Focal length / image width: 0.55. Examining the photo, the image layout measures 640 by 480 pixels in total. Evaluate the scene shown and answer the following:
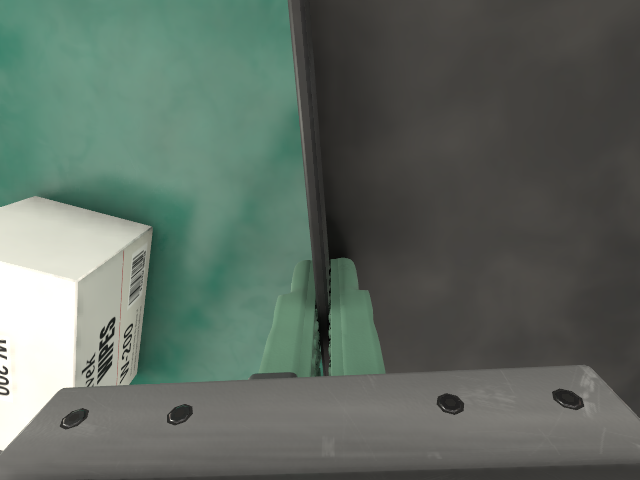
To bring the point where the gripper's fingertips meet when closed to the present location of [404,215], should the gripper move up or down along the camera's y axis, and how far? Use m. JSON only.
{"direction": "up", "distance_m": 0.028}

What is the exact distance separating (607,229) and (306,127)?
0.144 meters

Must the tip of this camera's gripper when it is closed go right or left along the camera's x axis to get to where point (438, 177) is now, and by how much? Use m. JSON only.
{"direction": "right", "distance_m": 0.047}

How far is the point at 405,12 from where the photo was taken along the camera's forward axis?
12.7 centimetres

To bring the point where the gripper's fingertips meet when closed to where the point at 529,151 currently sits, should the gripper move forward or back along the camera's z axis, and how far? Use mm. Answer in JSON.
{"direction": "back", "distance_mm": 18}

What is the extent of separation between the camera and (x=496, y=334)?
0.584ft

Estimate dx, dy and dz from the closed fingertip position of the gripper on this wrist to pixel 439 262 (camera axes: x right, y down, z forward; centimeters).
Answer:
(5.2, -0.7, 0.1)

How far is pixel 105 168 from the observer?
1.150ft

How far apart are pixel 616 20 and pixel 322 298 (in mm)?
142

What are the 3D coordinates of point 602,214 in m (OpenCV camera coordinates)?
(0.121, -0.011, 0.154)

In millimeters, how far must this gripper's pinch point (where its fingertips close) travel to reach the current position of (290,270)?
226

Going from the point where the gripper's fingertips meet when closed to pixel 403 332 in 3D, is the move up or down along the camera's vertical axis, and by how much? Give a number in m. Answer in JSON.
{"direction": "down", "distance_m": 0.029}

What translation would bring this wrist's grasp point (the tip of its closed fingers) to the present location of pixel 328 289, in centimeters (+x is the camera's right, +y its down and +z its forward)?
(0.0, 0.0, -3.3)

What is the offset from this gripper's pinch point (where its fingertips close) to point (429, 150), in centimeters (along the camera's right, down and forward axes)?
(4.2, -5.4, -1.8)

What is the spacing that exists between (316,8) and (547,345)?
0.185 metres

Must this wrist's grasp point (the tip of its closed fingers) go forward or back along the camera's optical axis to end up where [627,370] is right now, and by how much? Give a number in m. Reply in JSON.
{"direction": "forward", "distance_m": 0.022}

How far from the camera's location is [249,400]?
0.070m

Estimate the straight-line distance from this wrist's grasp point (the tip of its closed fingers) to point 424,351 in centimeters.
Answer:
6.7

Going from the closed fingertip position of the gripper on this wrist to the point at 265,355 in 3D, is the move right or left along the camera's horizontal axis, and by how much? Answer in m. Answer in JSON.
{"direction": "left", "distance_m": 0.018}

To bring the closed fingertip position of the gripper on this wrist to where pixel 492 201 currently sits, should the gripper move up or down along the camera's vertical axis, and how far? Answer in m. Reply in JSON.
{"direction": "up", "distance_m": 0.034}
